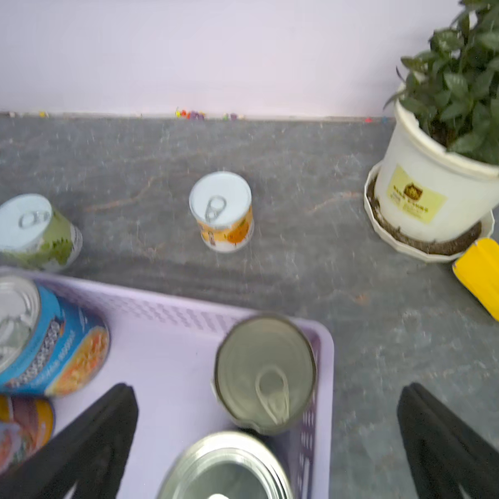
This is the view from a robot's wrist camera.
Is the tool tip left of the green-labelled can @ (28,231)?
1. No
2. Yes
1. No
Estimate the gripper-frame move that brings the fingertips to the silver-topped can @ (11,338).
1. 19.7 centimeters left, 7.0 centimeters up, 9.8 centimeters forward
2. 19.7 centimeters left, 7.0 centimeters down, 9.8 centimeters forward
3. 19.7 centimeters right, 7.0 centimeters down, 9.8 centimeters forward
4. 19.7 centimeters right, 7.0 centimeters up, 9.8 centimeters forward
2. 19.7 centimeters left, 7.0 centimeters down, 9.8 centimeters forward
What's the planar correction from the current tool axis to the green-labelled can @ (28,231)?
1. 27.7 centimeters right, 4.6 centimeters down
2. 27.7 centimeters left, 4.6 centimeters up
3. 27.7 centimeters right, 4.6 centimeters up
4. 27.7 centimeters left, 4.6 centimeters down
4. 27.7 centimeters left, 4.6 centimeters down
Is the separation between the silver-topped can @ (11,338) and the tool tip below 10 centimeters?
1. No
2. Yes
1. No
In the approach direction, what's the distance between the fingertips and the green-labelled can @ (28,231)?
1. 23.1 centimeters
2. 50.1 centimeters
1. 23.1 centimeters
